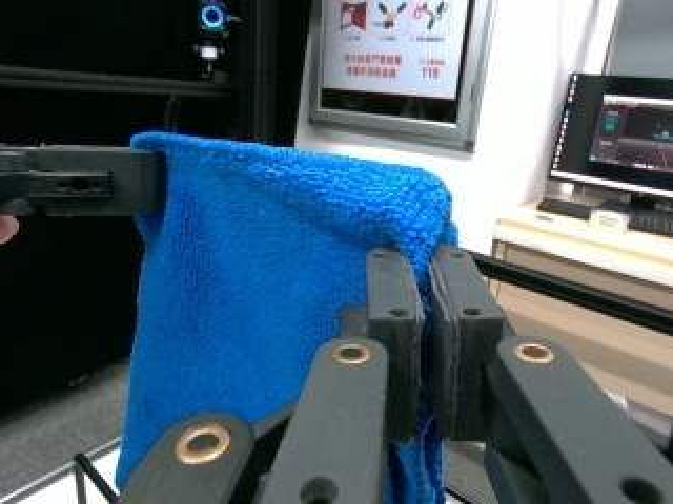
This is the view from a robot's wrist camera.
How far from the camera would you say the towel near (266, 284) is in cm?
approx. 16 cm
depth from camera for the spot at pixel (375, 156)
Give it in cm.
approx. 151 cm
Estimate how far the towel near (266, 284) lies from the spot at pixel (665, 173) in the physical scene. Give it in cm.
approx. 158 cm
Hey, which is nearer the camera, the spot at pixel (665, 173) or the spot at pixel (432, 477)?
the spot at pixel (432, 477)
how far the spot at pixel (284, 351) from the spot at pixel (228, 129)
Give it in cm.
approx. 148 cm
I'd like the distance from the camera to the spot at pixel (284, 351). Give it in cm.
approx. 16 cm
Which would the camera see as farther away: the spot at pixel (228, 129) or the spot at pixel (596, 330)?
the spot at pixel (228, 129)
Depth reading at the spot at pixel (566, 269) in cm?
approx. 118 cm
